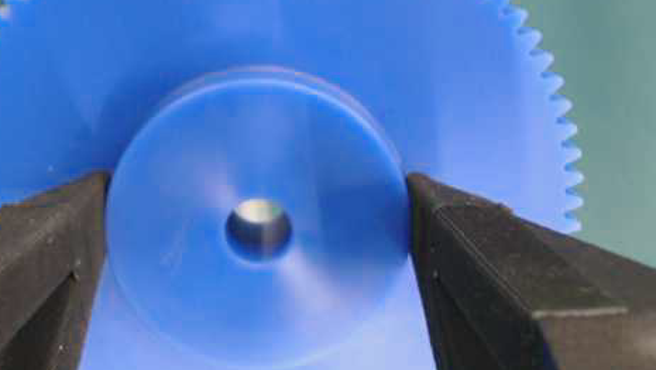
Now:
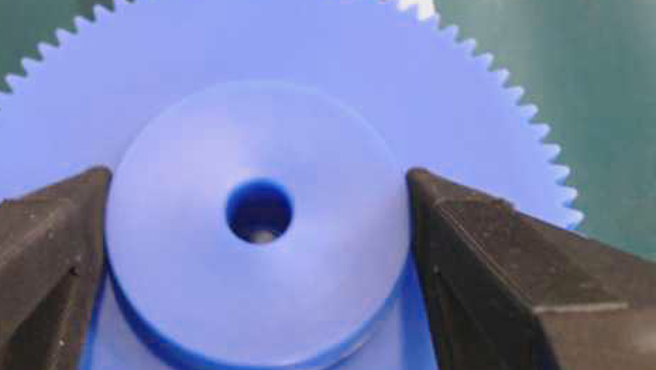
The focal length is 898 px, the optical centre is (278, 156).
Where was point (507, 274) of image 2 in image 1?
on the gripper
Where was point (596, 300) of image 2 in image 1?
on the gripper
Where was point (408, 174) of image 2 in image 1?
moved
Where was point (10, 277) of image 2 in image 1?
on the gripper
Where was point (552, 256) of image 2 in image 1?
on the gripper
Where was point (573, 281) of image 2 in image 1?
on the gripper
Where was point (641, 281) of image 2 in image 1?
on the gripper
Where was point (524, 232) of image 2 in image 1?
on the gripper
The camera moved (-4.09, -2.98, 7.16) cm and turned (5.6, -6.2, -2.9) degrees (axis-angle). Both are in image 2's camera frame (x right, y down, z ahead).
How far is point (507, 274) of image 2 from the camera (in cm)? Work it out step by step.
Match in image 1: it moves with the camera, so can't triangulate
Depth by eye ≈ 10.6 cm
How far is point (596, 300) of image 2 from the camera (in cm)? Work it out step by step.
Match in image 1: it moves with the camera, so can't triangulate
Depth by eye ≈ 9.6 cm
